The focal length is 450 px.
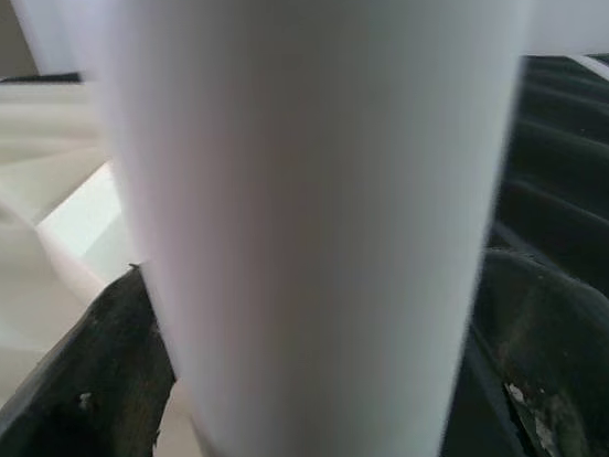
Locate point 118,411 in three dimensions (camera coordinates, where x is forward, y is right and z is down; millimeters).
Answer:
(63, -27, 26)

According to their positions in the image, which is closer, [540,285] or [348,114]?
[348,114]

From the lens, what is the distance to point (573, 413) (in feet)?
0.21

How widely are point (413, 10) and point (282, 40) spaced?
1.3 cm

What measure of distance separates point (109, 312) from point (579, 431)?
0.07 metres

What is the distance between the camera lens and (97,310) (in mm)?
68

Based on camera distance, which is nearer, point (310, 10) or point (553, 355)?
point (310, 10)

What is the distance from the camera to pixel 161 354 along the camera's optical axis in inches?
2.79

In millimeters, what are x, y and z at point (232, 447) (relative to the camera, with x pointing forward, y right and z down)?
(66, -11, 33)

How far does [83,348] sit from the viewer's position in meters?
0.06

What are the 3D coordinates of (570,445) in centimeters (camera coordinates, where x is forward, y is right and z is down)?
(6.4, 3.8, 3.1)

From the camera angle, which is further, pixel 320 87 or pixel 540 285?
pixel 540 285

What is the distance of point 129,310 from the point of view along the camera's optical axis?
6.8 cm

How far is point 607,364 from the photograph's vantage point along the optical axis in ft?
0.20

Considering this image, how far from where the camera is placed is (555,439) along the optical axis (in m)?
0.07

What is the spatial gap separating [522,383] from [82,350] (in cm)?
6.8

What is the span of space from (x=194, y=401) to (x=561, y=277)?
0.202ft

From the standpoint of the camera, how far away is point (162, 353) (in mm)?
71

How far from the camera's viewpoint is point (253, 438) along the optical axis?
0.208ft

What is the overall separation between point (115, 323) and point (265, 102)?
0.04m
